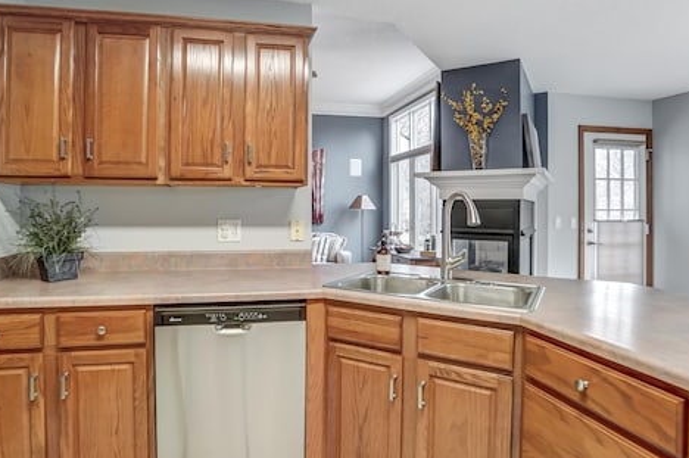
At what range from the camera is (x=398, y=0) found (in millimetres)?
2476

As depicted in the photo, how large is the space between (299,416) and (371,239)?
476cm

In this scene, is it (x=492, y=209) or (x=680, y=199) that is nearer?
(x=492, y=209)

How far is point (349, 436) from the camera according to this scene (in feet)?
6.38

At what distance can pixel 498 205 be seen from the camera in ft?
11.5

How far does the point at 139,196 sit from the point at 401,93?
13.1 ft

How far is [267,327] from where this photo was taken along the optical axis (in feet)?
6.18

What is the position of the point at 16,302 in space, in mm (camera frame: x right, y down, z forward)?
(-1260, 282, 1632)

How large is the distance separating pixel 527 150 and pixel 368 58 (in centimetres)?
165

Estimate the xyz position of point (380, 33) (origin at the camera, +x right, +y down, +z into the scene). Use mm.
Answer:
(276, -1547, 3457)

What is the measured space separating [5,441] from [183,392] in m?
0.68

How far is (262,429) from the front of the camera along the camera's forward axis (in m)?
1.92

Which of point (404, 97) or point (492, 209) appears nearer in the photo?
point (492, 209)

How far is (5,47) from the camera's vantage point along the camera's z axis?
1891mm

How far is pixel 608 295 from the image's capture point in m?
1.95

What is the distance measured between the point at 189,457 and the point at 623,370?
1.60m

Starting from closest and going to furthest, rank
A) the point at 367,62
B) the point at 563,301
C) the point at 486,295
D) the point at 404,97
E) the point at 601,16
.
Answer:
the point at 563,301, the point at 486,295, the point at 601,16, the point at 367,62, the point at 404,97

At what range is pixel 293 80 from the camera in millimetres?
2248

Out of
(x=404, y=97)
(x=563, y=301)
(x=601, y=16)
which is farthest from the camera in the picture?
(x=404, y=97)

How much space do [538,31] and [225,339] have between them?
273cm

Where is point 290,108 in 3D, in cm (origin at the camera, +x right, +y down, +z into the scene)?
(-28, -63, 225)

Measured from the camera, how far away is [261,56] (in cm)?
221

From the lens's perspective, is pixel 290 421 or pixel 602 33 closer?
pixel 290 421
